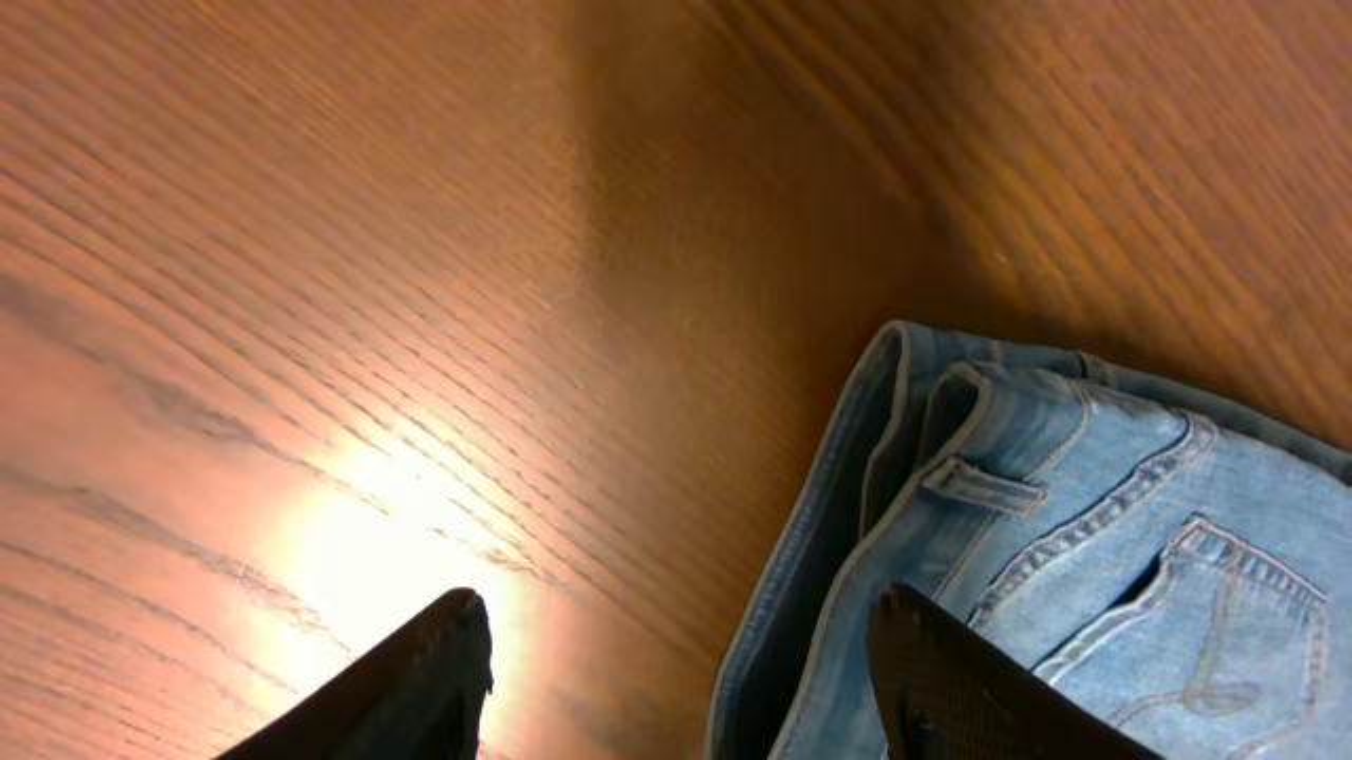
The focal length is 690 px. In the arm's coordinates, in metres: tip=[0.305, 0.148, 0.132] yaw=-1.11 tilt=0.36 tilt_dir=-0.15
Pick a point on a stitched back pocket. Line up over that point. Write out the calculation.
Stitched back pocket: at (1190, 666)
Going straight down, the gripper lands at: (592, 410)
Offset right in the image ≈ 0.251 m
Offset up in the image ≈ -0.119 m
Image right, in the arm's axes = (cos(yaw), sin(yaw)) = (cos(-1.11), sin(-1.11)) = (0.445, -0.896)
Image up, in the arm's axes = (-sin(yaw), cos(yaw)) = (0.896, 0.445)
Move = offset right × image right + offset up × image up = 0.251 × (0.445, -0.896) + (-0.119) × (0.896, 0.445) = (0.005, -0.278) m
New position = tip + move = (0.305, 0.148) + (0.005, -0.278) = (0.310, -0.130) m
Length of the move = √(0.005² + (-0.278)²) = 0.278 m
Lined up before the move (within 0.02 m)? 0.278 ≥ 0.02, so no
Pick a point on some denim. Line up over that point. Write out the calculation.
Denim: at (1110, 516)
Going straight down, the gripper lands at: (592, 410)
Offset right in the image ≈ 0.185 m
Offset up in the image ≈ -0.041 m
Image right, in the arm's axes = (cos(yaw), sin(yaw)) = (cos(-1.11), sin(-1.11)) = (0.445, -0.896)
Image up, in the arm's axes = (-sin(yaw), cos(yaw)) = (0.896, 0.445)
Move = offset right × image right + offset up × image up = 0.185 × (0.445, -0.896) + (-0.041) × (0.896, 0.445) = (0.046, -0.184) m
New position = tip + move = (0.305, 0.148) + (0.046, -0.184) = (0.351, -0.036) m
Length of the move = √(0.046² + (-0.184)²) = 0.190 m
Lined up before the move (within 0.02 m)? 0.190 ≥ 0.02, so no
